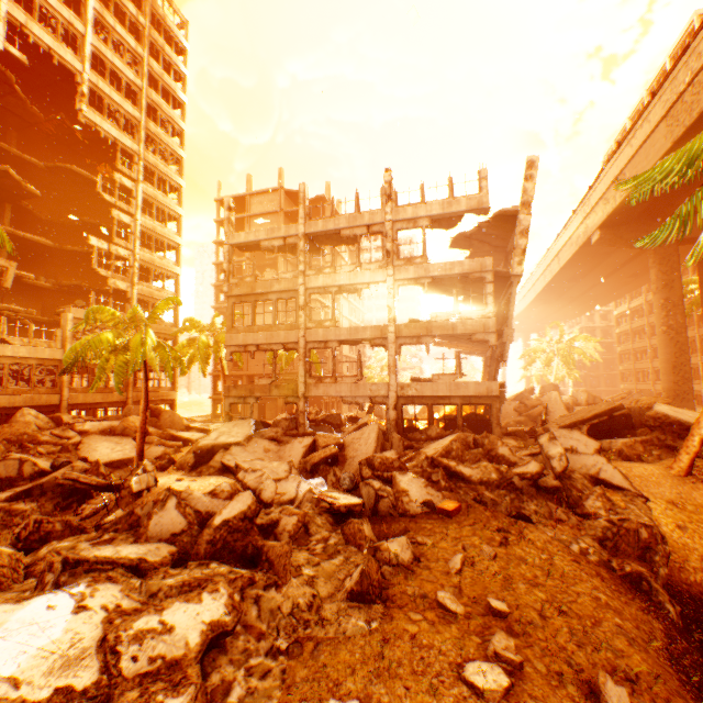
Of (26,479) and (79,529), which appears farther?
(26,479)

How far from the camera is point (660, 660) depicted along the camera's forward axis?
17.1 feet

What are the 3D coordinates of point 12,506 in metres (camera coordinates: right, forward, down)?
(-12.13, 12.59, 5.57)

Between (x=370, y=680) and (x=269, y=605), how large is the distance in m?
1.85

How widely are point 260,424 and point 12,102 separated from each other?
29.2 meters

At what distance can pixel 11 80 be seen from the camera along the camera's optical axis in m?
23.2

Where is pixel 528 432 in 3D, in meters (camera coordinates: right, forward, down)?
(9.27, 18.36, 4.22)

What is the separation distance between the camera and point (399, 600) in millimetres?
5555

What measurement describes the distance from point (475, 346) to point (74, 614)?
22981 millimetres

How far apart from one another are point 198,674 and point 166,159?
43032mm

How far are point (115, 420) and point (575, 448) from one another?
83.9 feet

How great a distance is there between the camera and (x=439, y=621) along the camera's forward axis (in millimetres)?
5090

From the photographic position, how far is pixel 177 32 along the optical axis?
3525cm

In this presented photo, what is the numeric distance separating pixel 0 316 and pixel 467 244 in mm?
31046

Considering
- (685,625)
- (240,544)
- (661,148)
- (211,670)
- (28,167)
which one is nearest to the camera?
(211,670)

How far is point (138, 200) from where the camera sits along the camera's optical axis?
2998 centimetres

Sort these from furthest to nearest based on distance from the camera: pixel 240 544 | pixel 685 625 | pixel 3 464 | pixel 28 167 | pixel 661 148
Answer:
pixel 28 167
pixel 661 148
pixel 3 464
pixel 685 625
pixel 240 544

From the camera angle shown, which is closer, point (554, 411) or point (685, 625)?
point (685, 625)

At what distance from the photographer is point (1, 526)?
12.0m

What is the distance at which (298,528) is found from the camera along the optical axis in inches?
295

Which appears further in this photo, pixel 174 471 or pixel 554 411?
pixel 554 411

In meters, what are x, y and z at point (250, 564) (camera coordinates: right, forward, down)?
(-1.83, 6.39, 3.86)

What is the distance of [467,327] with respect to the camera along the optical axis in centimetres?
1709
